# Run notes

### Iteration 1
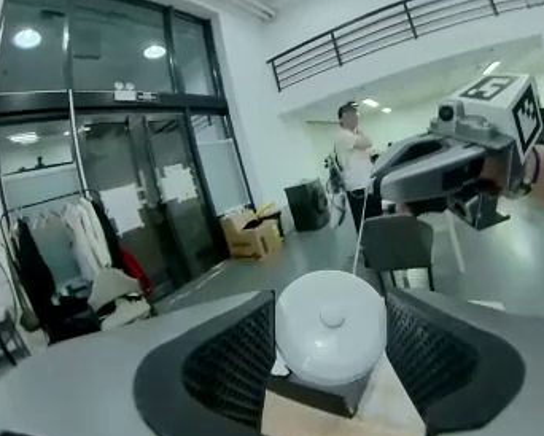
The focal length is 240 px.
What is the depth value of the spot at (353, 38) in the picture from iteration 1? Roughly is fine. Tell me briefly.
It's about 3.8 m away.

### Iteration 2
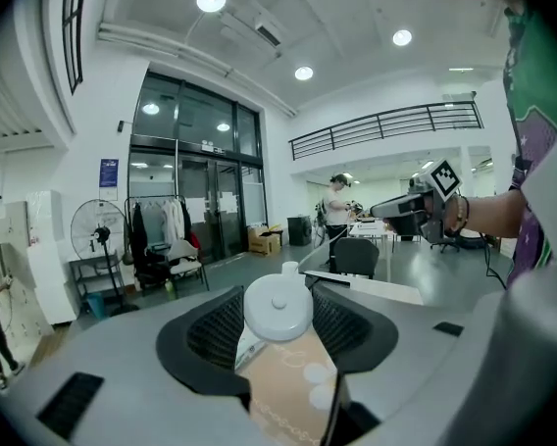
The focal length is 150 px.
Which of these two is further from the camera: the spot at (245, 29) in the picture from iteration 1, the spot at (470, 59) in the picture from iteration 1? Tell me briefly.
The spot at (245, 29) in the picture from iteration 1, it's more distant.
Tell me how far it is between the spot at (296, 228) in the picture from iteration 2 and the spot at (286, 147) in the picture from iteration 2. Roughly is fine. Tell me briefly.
It's about 3.1 m.
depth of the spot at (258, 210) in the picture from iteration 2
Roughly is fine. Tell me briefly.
Depth: 4.6 m.
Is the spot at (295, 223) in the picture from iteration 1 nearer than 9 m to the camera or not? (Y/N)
Y.
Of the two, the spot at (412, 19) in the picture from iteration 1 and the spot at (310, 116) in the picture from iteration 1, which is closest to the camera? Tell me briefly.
The closer one is the spot at (412, 19) in the picture from iteration 1.
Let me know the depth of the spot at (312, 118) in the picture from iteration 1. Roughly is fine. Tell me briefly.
The camera is 6.4 m from the spot at (312, 118) in the picture from iteration 1.
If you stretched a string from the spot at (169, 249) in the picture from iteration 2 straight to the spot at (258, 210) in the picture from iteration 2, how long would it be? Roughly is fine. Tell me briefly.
Around 2.8 m, point to point.
